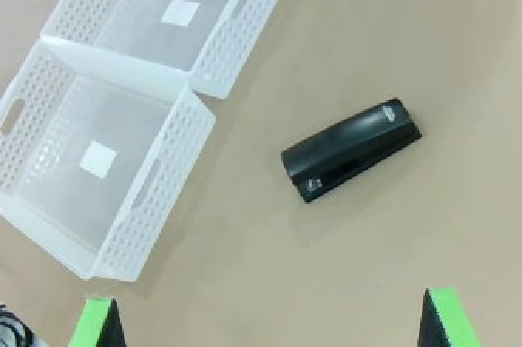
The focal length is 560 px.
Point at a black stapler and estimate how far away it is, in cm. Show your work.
Pixel: (351, 148)
Edge pixels: (290, 180), (408, 113)
Apparent size = sqrt((408 - 290)^2 + (180 - 113)^2) = 136 px
True size: about 11.3 cm
Depth = focal length * true size / apparent size = 560 * 11.3 / 136 = 46.5 cm
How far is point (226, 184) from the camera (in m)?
0.550
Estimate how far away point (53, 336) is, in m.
0.582
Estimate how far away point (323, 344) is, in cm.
44.4
